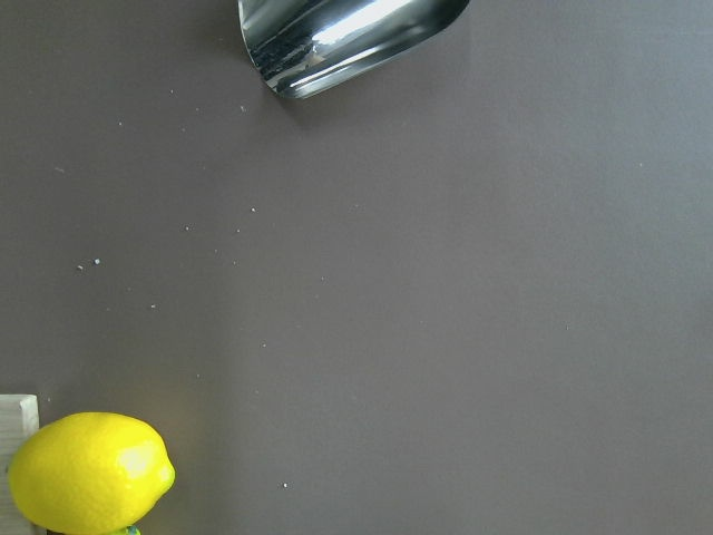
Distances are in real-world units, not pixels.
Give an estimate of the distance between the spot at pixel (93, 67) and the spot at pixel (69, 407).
about 8.5 inches
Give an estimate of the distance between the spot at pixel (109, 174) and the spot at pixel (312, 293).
about 5.8 inches
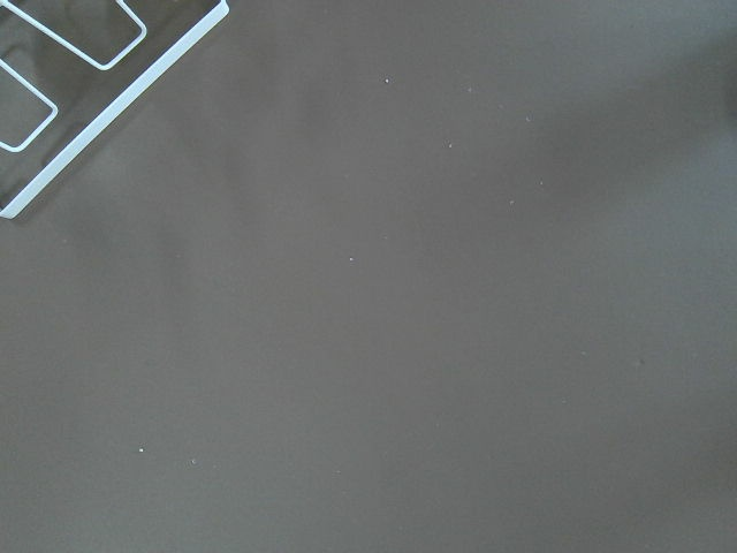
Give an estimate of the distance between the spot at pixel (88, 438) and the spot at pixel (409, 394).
about 9.2 inches
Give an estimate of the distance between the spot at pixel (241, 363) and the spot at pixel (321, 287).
about 3.1 inches
